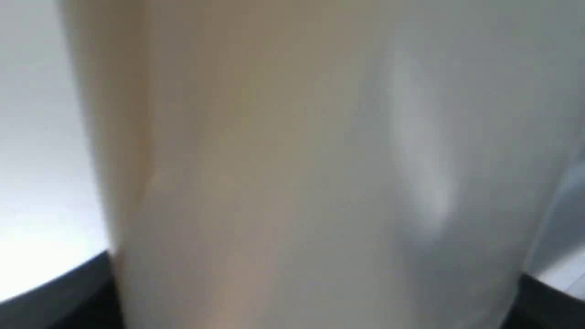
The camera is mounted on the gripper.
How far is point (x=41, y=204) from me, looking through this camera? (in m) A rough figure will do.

~0.27 m.

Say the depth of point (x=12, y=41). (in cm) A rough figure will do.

~20 cm.

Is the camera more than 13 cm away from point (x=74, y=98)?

Yep.

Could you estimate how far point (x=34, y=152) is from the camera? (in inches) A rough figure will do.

~10 in.

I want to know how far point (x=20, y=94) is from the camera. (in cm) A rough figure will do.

~22 cm.

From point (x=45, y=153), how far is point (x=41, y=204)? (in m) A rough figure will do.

~0.04 m.

